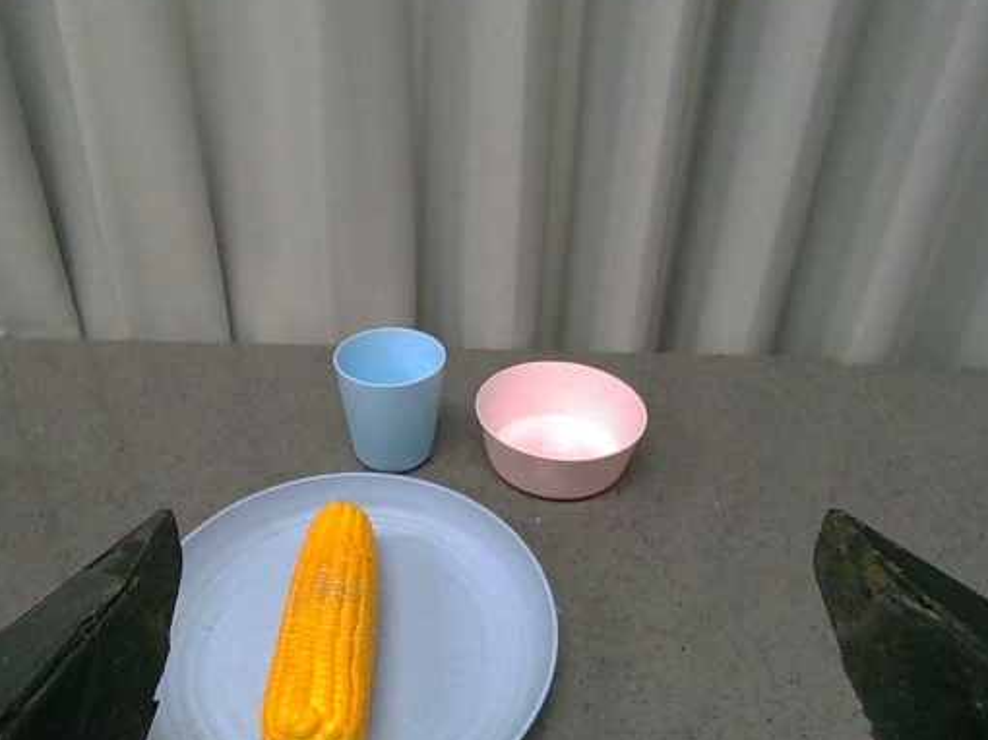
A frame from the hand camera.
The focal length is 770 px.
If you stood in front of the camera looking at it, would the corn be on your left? No.
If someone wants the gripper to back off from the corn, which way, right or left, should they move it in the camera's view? Right.
